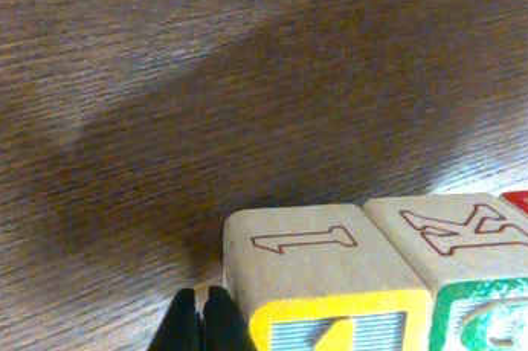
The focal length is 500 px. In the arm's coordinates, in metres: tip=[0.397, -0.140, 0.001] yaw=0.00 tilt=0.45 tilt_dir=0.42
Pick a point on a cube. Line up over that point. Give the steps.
Cube: pixel (516, 289)
Where the gripper would land: (181, 282)
Error right in the picture ≈ 0.044 m
Error up in the picture ≈ 0.013 m
Picture right, in the arm's axes = (cos(yaw), sin(yaw)) = (cos(0.00), sin(0.00)) = (1.000, 0.000)
Picture up, in the arm's axes = (-sin(yaw), cos(yaw)) = (0.000, 1.000)
Move = error right · picture right + error up · picture up = 0.044 · (1.000, 0.000) + 0.013 · (0.000, 1.000) = (0.044, 0.013) m
Target = tip + move = (0.397, -0.140) + (0.044, 0.013) = (0.441, -0.127) m
Distance to move = √(0.044² + 0.013²) = 0.046 m
Lined up before the move (within 0.02 m)? 0.046 ≥ 0.02, so no
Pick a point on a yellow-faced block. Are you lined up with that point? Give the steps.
Yellow-faced block: pixel (325, 289)
Where the gripper would land: (181, 282)
Error right in the picture ≈ 0.014 m
Error up in the picture ≈ 0.013 m
Picture right, in the arm's axes = (cos(yaw), sin(yaw)) = (cos(0.00), sin(0.00)) = (1.000, 0.000)
Picture up, in the arm's axes = (-sin(yaw), cos(yaw)) = (0.000, 1.000)
Move = error right · picture right + error up · picture up = 0.014 · (1.000, 0.000) + 0.013 · (0.000, 1.000) = (0.014, 0.013) m
Target = tip + move = (0.397, -0.140) + (0.014, 0.013) = (0.411, -0.127) m
Distance to move = √(0.014² + 0.013²) = 0.019 m
Lined up (within 0.02 m)? 0.019 < 0.02, so yes
